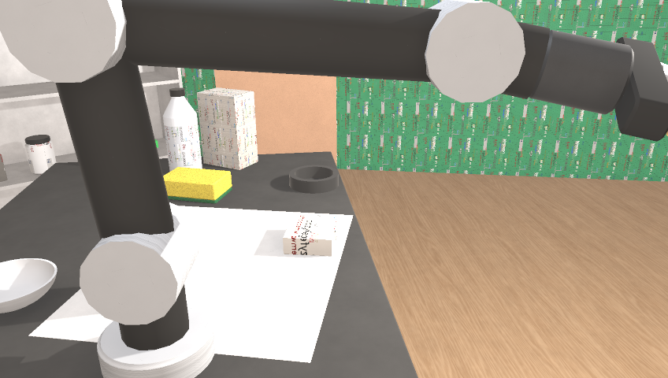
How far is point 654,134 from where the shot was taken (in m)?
0.435

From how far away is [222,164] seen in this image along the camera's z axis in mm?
1138

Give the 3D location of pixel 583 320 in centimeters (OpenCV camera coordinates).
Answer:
(88.0, 46.6, 187.1)

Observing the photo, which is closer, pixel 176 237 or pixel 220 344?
pixel 176 237

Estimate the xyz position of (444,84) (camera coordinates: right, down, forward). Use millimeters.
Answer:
(98, -93, 471)

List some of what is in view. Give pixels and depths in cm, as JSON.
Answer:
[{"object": "sponge", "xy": [198, 184], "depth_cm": 94.3}, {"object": "box", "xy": [228, 127], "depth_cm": 109.7}]

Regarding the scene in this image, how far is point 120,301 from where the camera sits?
477 millimetres

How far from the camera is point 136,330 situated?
50.5 cm

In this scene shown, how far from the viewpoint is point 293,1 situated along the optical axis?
447mm

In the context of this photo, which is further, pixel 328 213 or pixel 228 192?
pixel 228 192

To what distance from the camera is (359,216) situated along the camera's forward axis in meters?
2.722

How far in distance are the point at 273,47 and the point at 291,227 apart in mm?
388

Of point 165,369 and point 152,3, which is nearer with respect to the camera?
point 152,3

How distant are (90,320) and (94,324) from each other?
0.013 metres

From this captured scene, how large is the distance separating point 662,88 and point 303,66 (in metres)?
0.302

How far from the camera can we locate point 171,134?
1.064 meters

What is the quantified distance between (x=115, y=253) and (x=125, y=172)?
7.1 cm

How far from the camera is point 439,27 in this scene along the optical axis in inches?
17.86
